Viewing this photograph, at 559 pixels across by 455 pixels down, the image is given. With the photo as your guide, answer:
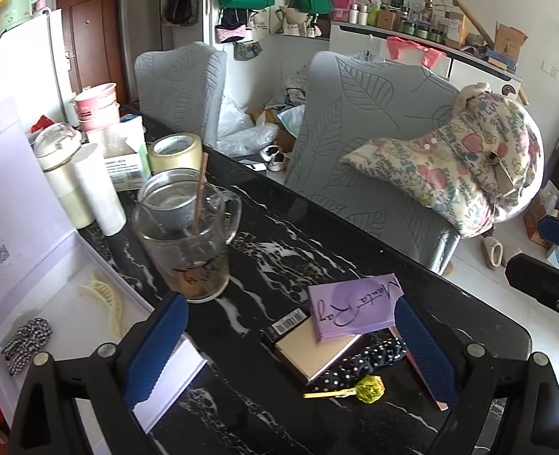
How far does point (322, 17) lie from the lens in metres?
1.92

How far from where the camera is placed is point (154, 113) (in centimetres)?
70.1

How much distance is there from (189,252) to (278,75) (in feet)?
7.72

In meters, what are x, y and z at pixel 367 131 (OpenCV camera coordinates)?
(0.172, -0.187, 0.476)

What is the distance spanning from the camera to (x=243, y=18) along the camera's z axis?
144.0 centimetres

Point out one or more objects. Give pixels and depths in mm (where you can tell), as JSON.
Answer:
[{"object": "glass mug", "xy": [186, 242]}, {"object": "tan booklet", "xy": [311, 352], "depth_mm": 205}, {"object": "black marble table", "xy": [290, 255], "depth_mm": 331}, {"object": "purple card", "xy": [352, 307], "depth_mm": 218}, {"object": "dotted scrunchie", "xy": [369, 361], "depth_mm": 212}, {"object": "open white box", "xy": [169, 376], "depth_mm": 179}]

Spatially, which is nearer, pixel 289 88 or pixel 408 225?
pixel 408 225

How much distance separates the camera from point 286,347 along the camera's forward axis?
20.8 centimetres

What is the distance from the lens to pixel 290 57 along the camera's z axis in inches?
75.29

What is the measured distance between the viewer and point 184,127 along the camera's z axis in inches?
24.20

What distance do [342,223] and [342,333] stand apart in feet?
0.66

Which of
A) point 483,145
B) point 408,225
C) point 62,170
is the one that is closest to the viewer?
point 62,170

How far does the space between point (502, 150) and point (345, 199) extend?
32.2cm

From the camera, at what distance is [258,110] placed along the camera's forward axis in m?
2.16

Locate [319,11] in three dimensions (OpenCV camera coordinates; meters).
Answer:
(0.334, -1.885, 1.750)

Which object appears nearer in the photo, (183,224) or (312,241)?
(183,224)

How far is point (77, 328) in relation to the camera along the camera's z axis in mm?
228

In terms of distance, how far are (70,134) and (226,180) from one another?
0.893 ft
